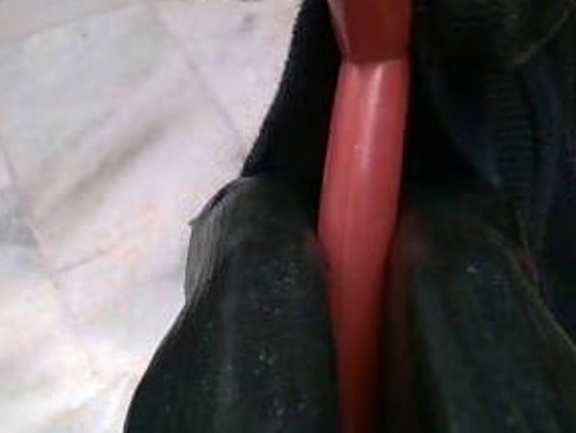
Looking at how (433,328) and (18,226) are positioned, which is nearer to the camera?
(433,328)

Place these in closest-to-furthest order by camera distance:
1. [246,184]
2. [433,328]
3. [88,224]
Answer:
[433,328]
[246,184]
[88,224]

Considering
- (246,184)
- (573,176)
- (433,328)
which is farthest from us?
(573,176)

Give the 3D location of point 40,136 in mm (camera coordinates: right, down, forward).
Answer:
(-375, -122, 1208)

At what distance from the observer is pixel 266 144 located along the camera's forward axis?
0.102 m

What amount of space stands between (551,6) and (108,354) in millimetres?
966

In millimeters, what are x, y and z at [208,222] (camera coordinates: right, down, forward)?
(-8, 0, 83)

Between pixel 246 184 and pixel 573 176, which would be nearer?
pixel 246 184

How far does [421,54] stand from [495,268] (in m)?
0.023

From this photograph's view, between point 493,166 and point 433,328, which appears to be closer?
point 433,328

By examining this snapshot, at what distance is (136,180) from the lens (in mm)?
1130

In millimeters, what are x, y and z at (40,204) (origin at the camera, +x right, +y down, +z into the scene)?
(-350, -18, 1135)

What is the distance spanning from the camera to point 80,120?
3.975 ft

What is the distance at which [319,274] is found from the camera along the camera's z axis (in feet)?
0.231

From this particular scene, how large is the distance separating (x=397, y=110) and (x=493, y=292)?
2.1cm

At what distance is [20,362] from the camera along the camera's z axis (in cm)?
100.4

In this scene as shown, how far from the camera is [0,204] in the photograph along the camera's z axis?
114.7 centimetres

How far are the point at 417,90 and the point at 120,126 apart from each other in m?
1.146

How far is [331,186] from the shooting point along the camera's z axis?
77 millimetres

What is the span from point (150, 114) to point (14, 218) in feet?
0.806

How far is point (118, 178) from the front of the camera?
3.732ft

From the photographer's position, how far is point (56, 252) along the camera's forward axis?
1085mm
